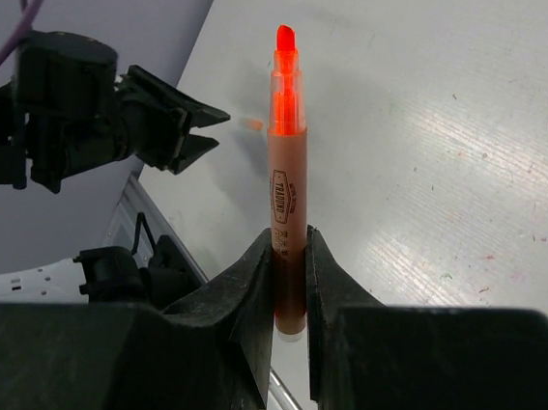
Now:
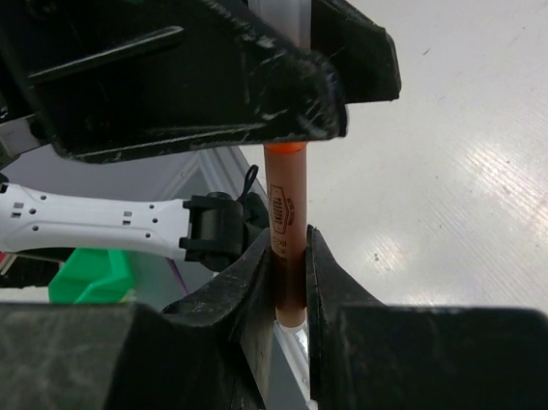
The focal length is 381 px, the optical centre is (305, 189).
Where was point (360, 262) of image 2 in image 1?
hidden
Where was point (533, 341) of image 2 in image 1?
on the gripper
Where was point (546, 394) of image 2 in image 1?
on the gripper
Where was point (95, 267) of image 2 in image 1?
hidden
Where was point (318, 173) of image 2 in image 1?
[210, 201]
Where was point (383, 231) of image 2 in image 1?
hidden
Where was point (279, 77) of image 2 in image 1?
moved
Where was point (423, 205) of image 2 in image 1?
hidden
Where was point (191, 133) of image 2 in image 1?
moved
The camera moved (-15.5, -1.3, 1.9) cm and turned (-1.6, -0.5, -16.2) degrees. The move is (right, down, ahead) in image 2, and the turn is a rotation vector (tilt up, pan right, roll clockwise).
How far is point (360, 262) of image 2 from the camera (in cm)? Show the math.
Same point in image 1: hidden, so can't triangulate
Depth by eye ≈ 47.0 cm
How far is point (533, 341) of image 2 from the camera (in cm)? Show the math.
Same point in image 1: it moves with the camera, so can't triangulate
Depth by eye ≈ 3.2 cm
